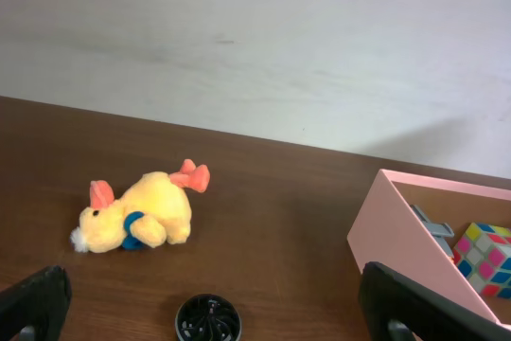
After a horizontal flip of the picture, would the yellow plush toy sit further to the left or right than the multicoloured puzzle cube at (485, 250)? Right
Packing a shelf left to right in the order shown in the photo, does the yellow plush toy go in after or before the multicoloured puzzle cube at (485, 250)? Before
